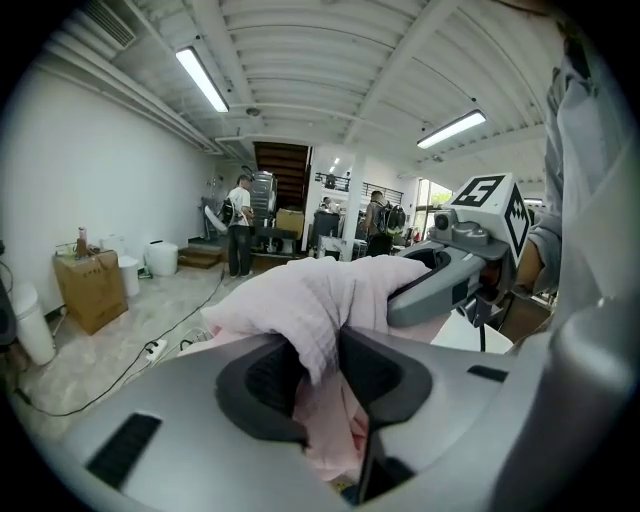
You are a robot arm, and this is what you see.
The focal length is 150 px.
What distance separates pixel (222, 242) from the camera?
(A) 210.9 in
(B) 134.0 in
(B)
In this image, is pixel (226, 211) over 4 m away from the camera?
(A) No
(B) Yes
(A)
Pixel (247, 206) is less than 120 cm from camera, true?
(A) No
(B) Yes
(A)
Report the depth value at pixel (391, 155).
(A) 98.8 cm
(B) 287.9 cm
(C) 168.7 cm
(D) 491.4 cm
(B)
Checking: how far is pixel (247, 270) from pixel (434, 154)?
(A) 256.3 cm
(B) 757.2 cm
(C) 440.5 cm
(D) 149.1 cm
(C)
